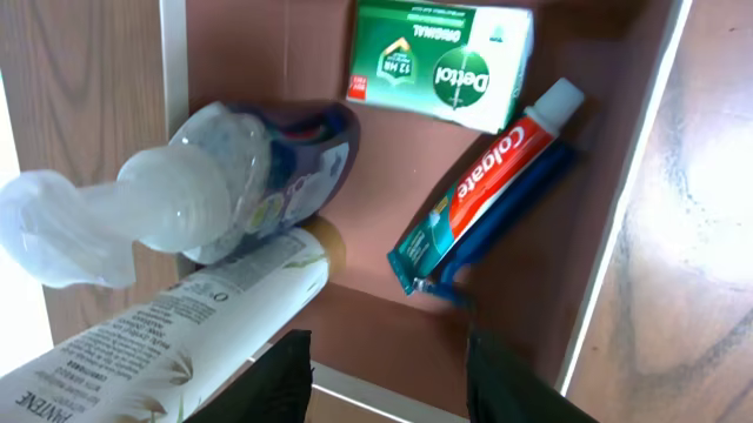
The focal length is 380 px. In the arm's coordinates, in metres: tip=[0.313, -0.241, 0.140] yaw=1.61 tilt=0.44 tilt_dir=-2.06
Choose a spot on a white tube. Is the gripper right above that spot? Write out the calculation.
White tube: at (139, 369)
Going straight down, the gripper lands at: (466, 221)
Offset right in the picture ≈ -0.087 m
Offset up in the picture ≈ -0.030 m
Picture right, in the arm's axes = (cos(yaw), sin(yaw)) = (cos(1.61), sin(1.61)) = (-0.039, 0.999)
Picture up, in the arm's axes = (-sin(yaw), cos(yaw)) = (-0.999, -0.039)
Move = offset right × picture right + offset up × picture up = -0.087 × (-0.039, 0.999) + (-0.030) × (-0.999, -0.039) = (0.033, -0.086) m
Target = tip + move = (0.313, -0.241) + (0.033, -0.086) = (0.346, -0.327) m
Distance to move = √(0.033² + (-0.086)²) = 0.092 m
Lined up (within 0.02 m)? 0.092 ≥ 0.02, so no
